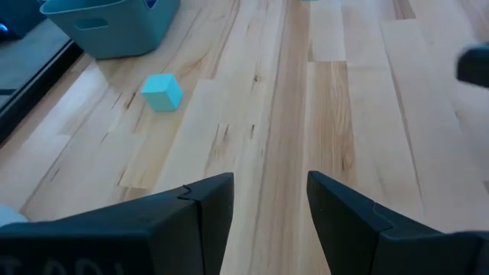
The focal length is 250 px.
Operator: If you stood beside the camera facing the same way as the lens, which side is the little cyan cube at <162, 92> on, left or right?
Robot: Left
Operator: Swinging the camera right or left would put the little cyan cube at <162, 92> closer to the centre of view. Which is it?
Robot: Left
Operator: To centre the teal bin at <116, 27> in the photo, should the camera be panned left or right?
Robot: Left
